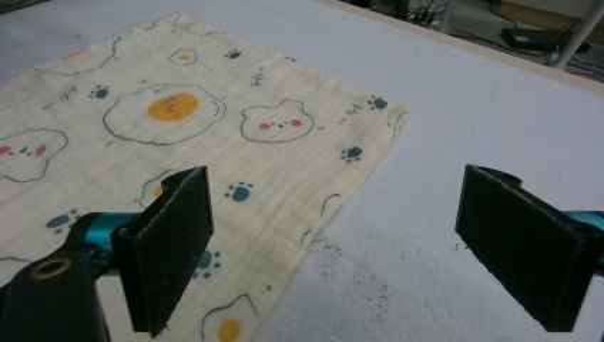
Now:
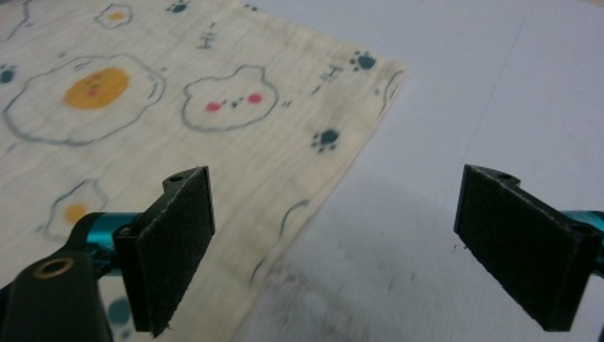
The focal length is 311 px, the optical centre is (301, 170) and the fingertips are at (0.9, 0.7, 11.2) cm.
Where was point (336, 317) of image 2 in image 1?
[363, 274]
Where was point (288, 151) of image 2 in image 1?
[324, 160]
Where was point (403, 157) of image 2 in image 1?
[410, 170]
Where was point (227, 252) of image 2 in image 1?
[282, 224]
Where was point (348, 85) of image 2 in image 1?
[367, 118]
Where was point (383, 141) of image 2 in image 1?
[395, 158]
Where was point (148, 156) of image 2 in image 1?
[216, 156]
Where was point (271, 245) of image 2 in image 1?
[315, 220]
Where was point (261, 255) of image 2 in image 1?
[308, 226]
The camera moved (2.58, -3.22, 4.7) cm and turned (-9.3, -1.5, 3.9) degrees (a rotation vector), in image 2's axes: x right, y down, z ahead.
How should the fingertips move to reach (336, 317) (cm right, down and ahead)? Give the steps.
In image 1: (363, 274)
Lens distortion: small
Corrected for the turn = (363, 274) rotated by (9.3, 1.5, -3.9) degrees = (374, 216)
Disparity in y = 216 - 317 = -101 px
Pixels from centre = 216 - 170 = 46 px
Depth = (focal length * move down - pixels from centre * move ahead) / disparity = (311 * (-3.22) - 46 * 4.7) / (-101) = (-1001.42 - 216.2) / (-101) = -1217.62 / (-101) = 12.1 cm
Right of the camera = (x - centre x) * depth / focal length = (336 - 301) * 12.1 / 311 = 1.4 cm
Down from the camera = (y - centre y) * depth / focal length = (317 - 170) * 12.1 / 311 = 5.7 cm
Offset = (right, down, depth) - fingertips = (1.4, 5.7, 12.1) - (0.9, 0.7, 11.2) = (0.5, 5.0, 0.9) cm
Would closing now pinch that exact spot? no
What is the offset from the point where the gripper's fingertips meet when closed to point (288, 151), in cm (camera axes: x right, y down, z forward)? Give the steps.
In image 1: (324, 160)
Lens distortion: small
Corrected for the turn = (324, 160) rotated by (9.3, 1.5, -3.9) degrees = (330, 107)
Disparity in y = 107 - 151 = -44 px
Pixels from centre = 107 - 170 = -63 px
Depth = (focal length * move down - pixels from centre * move ahead) / disparity = (311 * (-3.22) - (-63) * 4.7) / (-44) = (-1001.42 - (-296.1)) / (-44) = -705.32 / (-44) = 16.0 cm
Right of the camera = (x - centre x) * depth / focal length = (288 - 301) * 16.0 / 311 = -0.7 cm
Down from the camera = (y - centre y) * depth / focal length = (151 - 170) * 16.0 / 311 = -1.0 cm
Offset = (right, down, depth) - fingertips = (-0.7, -1.0, 16.0) - (0.9, 0.7, 11.2) = (-1.6, -1.7, 4.8) cm
Would closing now pinch that exact spot? no
